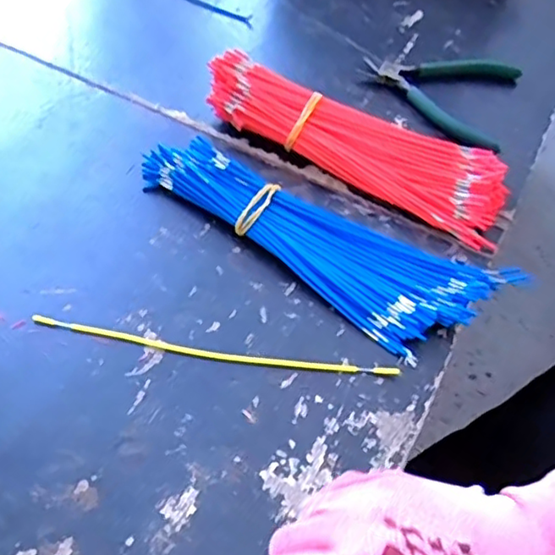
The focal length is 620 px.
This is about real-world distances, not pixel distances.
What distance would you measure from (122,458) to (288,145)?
0.276m

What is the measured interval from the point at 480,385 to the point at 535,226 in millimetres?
369

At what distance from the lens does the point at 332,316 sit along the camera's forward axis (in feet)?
1.361

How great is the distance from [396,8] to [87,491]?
0.595m

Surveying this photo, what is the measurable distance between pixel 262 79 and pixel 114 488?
0.336m

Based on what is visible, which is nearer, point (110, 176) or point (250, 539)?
point (250, 539)

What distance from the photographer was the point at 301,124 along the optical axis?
492 millimetres

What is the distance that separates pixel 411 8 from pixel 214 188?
0.380 meters

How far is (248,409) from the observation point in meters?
0.364

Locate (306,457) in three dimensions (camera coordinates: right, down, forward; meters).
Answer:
(0.016, 0.101, 0.348)

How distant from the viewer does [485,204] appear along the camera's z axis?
1.539 feet

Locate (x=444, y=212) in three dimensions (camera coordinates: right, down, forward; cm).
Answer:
(12.3, -4.7, 47.2)

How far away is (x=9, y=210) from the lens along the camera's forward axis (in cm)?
44.4

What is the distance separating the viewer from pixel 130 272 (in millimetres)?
425

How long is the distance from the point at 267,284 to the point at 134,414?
0.128 m

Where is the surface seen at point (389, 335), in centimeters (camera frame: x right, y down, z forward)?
(7.1, 3.7, 40.2)

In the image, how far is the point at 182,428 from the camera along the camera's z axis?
0.352 metres

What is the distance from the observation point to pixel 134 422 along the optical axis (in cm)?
35.2

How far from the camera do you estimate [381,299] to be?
0.412 m

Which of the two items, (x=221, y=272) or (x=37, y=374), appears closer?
(x=37, y=374)

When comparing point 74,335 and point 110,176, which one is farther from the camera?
point 110,176

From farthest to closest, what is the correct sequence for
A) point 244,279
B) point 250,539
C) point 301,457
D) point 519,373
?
point 519,373, point 244,279, point 301,457, point 250,539

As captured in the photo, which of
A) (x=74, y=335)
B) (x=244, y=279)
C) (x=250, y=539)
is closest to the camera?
(x=250, y=539)
